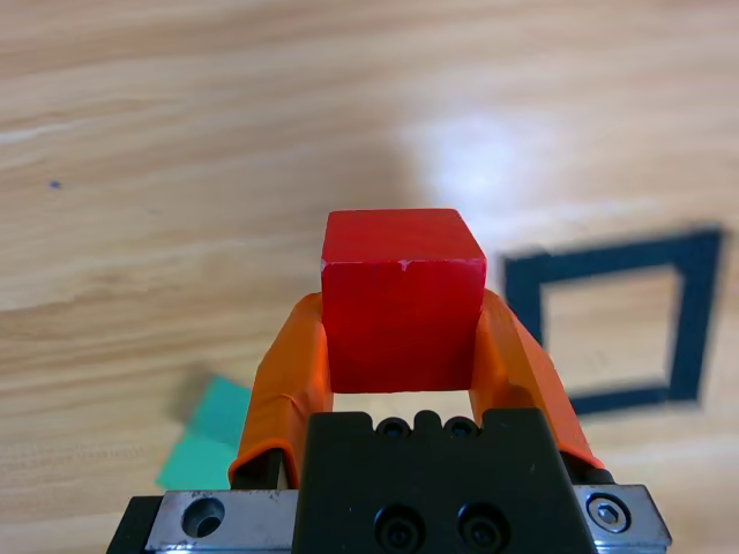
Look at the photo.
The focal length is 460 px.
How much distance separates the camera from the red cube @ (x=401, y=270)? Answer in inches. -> 4.2 inches
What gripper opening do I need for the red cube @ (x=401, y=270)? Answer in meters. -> 0.038 meters
